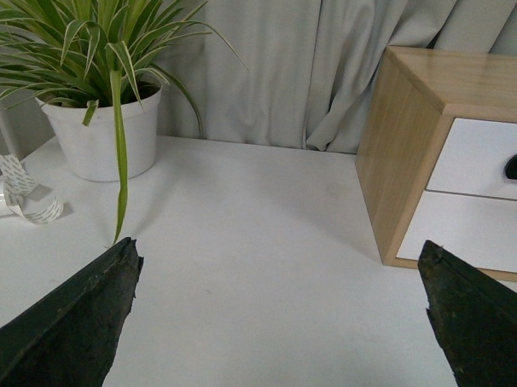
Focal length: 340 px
How much do the fingers need to go left or right to get in line with the drawer at (483, 153)? (in millimeters) Just the number. Count left as positive.
-214

If the gripper moves 400 mm in the direction it points, is it still short of the drawer at (483, 153), or not? Write 1 for yes and 0 for no.
0

